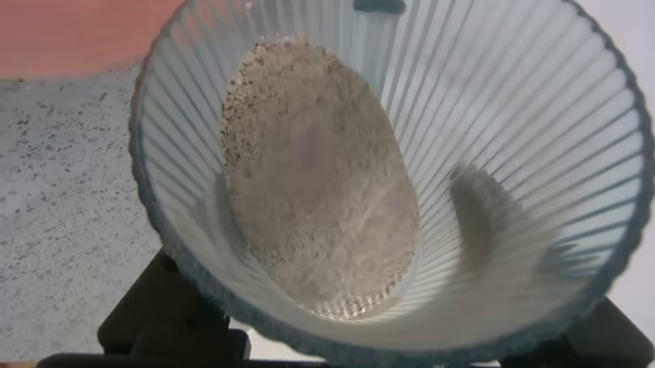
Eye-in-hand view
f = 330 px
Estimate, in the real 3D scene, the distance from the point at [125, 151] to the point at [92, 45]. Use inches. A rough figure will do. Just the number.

6

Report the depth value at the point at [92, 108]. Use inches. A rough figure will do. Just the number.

7

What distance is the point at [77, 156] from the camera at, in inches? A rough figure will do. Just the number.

8

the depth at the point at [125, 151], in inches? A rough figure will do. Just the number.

9

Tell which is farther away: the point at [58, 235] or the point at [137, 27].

point at [58, 235]

